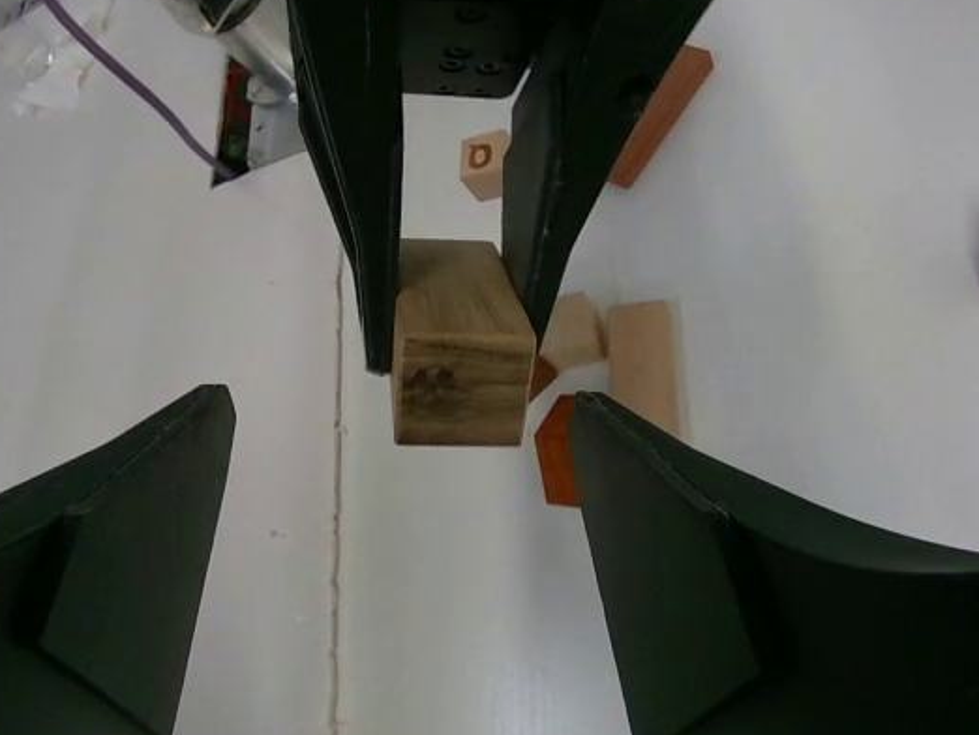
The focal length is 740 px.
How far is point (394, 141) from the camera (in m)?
0.153
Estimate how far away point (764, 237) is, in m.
0.373
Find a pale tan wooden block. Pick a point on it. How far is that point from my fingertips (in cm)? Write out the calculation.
Where the fingertips would meet: pixel (393, 418), depth ≈ 14.9 cm
Pale tan wooden block: pixel (482, 152), depth ≈ 45.0 cm
Ahead = object depth - fingertip depth = 45.0 - 14.9 = 30.1 cm
Right of the fingertips ≈ 4.9 cm
Down from the fingertips ≈ -11.8 cm
Straight-line distance = sqrt(ahead^2 + right^2 + down^2) = sqrt(30.1^2 + 4.9^2 + (-11.8)^2) = 32.7 cm
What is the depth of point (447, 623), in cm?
37.9
